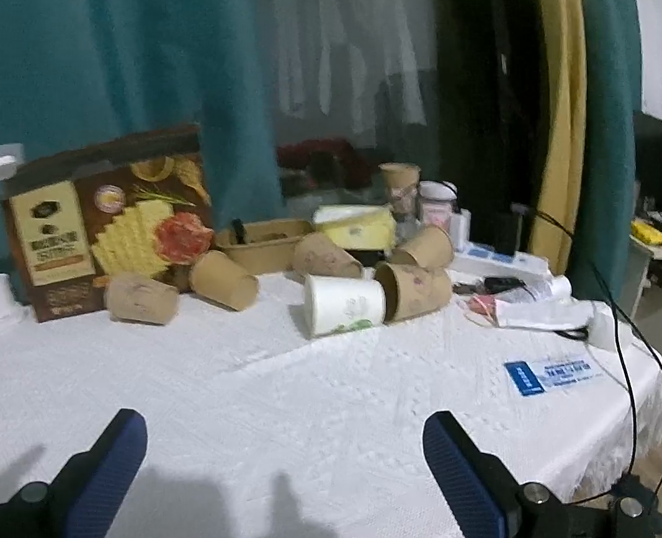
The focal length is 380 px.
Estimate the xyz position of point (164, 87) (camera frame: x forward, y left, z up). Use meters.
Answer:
(0.564, 0.276, 0.326)

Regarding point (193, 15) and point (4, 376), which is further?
point (193, 15)

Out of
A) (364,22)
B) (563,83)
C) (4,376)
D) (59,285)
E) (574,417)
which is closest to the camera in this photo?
(574,417)

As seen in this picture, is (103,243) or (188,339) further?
(103,243)

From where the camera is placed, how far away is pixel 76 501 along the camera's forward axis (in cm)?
5.5

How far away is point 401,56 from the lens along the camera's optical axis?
1.300 m

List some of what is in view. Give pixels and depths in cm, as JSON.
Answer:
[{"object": "tipped white cup", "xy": [344, 306], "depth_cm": 42.3}, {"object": "desk", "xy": [277, 401], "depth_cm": 34.6}]

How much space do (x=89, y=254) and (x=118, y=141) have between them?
179 millimetres

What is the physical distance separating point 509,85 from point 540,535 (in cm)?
119.3

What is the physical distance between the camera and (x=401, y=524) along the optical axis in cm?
22.1

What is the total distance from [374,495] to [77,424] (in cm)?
29.6

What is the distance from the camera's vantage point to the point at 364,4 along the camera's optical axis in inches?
46.23

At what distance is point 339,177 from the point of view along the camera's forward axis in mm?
1195

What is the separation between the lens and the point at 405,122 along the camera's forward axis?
1.397 meters

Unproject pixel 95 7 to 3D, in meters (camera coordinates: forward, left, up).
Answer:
(0.444, 0.377, 0.470)

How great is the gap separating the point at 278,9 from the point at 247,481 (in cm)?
128.7

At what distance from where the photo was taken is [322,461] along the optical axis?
0.278 metres

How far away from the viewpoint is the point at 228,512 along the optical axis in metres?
0.229
